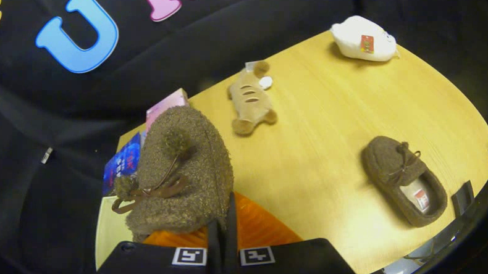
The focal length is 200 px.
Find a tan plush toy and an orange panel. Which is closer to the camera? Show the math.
Tan plush toy: at (251, 99), depth ~ 51.0 cm
Orange panel: at (264, 231), depth ~ 8.5 cm
Compare the depths: 8.5 < 51.0
Answer: orange panel
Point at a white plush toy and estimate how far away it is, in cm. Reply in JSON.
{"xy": [364, 39], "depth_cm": 38.3}
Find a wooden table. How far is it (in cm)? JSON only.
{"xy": [319, 153], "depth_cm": 38.2}
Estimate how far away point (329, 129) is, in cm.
40.6
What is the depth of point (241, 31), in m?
0.70
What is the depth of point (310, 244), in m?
0.06
